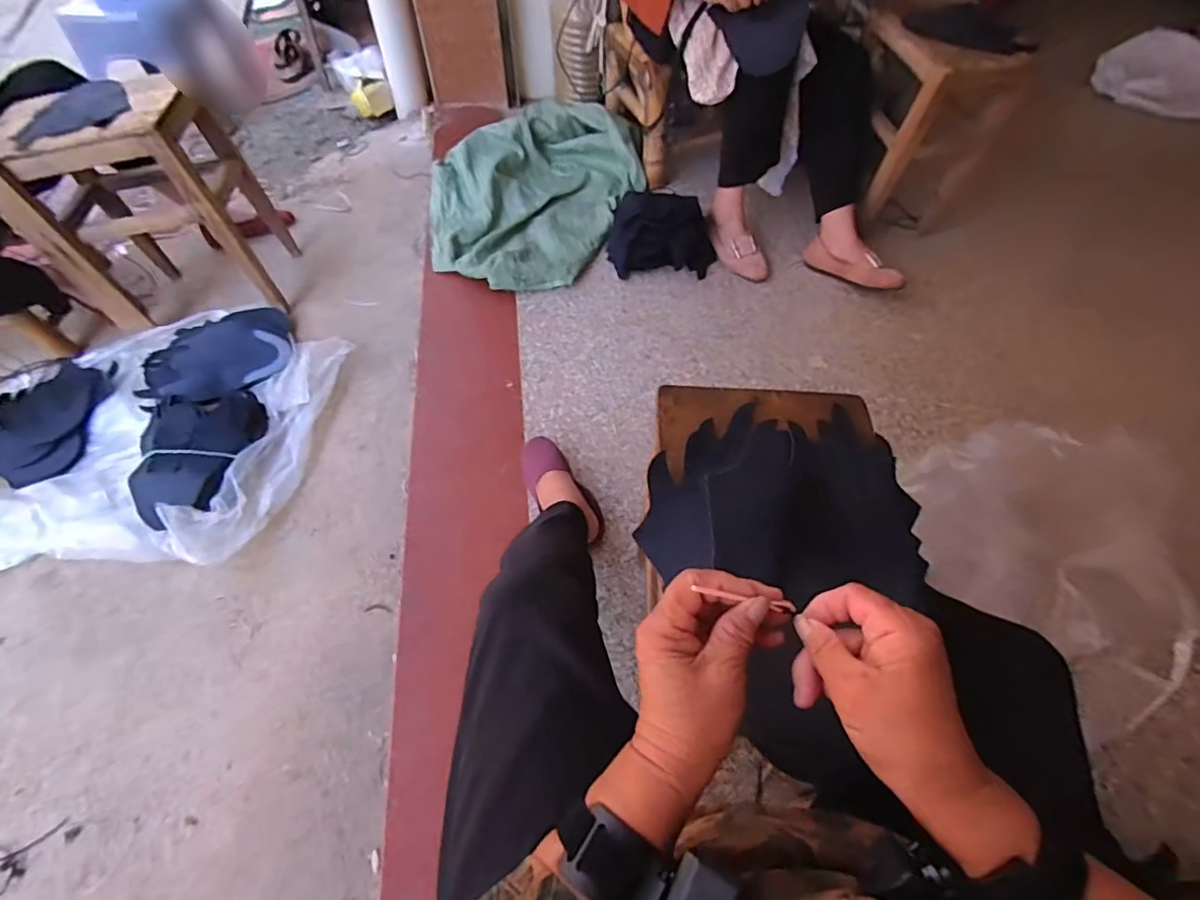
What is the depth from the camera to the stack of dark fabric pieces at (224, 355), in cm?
121.9
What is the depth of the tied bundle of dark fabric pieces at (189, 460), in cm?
106.4
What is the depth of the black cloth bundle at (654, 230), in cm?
133.8
